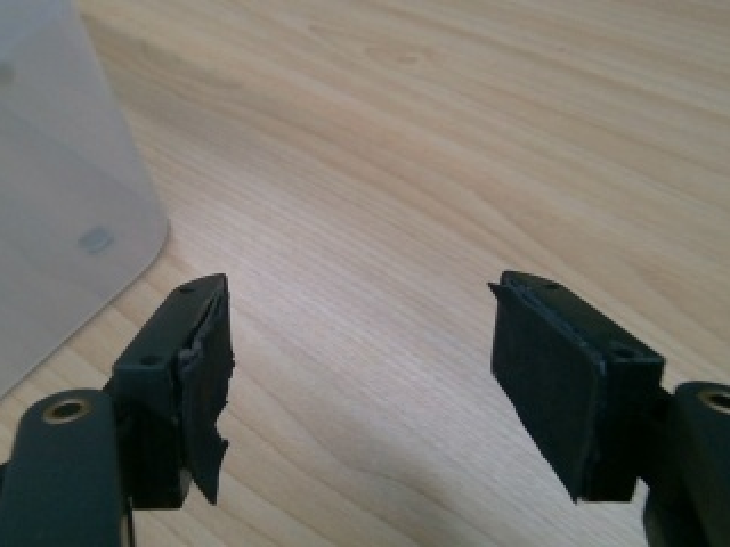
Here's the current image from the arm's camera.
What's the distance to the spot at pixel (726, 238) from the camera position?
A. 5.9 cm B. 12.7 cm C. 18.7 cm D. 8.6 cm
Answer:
C. 18.7 cm
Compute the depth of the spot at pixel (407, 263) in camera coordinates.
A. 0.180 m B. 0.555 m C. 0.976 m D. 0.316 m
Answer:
A. 0.180 m
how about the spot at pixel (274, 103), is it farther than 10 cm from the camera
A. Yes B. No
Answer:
A. Yes
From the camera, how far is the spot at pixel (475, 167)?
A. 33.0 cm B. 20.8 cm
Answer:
B. 20.8 cm
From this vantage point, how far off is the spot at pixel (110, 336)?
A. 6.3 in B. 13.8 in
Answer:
A. 6.3 in
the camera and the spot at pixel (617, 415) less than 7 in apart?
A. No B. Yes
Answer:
B. Yes
